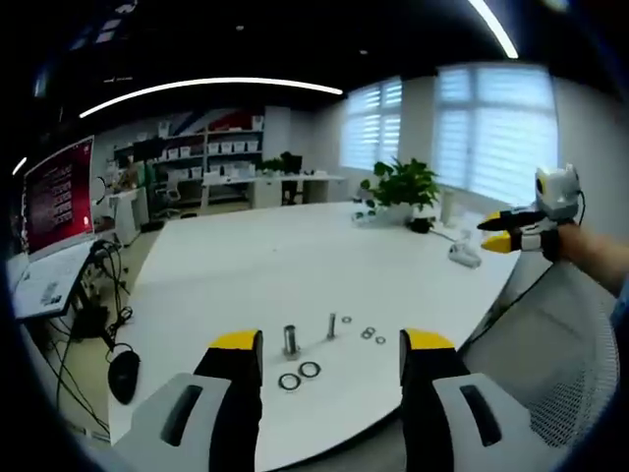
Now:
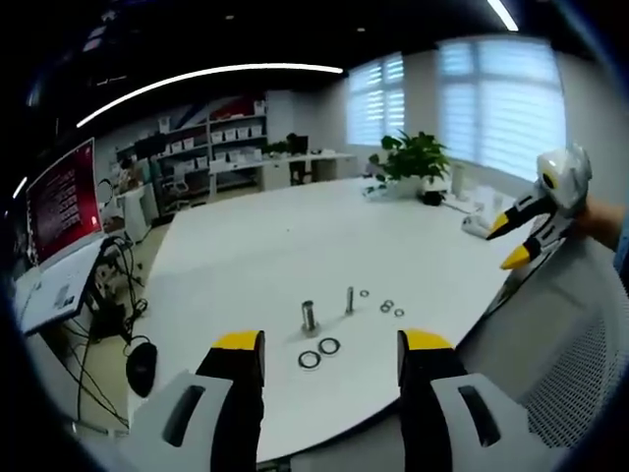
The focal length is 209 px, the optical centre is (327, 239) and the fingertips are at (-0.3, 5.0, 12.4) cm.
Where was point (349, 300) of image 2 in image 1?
[331, 325]
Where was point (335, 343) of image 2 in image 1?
[316, 367]
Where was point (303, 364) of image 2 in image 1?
[283, 385]
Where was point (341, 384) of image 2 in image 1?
[321, 407]
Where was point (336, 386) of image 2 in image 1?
[316, 408]
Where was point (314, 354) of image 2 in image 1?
[294, 376]
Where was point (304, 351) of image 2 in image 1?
[284, 373]
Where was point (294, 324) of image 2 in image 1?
[276, 347]
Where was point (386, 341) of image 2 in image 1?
[367, 367]
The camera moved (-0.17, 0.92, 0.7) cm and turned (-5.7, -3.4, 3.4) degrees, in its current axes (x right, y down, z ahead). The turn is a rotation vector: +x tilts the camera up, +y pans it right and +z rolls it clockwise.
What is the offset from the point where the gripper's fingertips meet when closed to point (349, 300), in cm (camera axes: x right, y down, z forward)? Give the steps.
Match in image 1: (331, 325)
Lens distortion: small
With the camera's turn undone = (331, 325) rotated by (5.7, 3.4, -3.4) degrees = (347, 301)
Shift in x = 347 - 349 = -2 px, too small to triangulate
Depth ~ 35.3 cm
Right of the camera ~ 3.9 cm
Down from the camera ~ 10.7 cm
Offset = (right, down, depth) - fingertips = (3.9, 10.7, 35.3) - (-0.3, 5.0, 12.4) = (4.2, 5.7, 22.9) cm
Is that point where the fingertips would close? no
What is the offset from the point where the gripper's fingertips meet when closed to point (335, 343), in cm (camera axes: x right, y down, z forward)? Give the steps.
Match in image 1: (316, 367)
Lens distortion: too large to triangulate
Depth ~ 30.8 cm
Right of the camera ~ 1.4 cm
Down from the camera ~ 16.9 cm
Offset = (right, down, depth) - fingertips = (1.4, 16.9, 30.8) - (-0.3, 5.0, 12.4) = (1.7, 11.9, 18.4) cm
Is that point where the fingertips would close? no
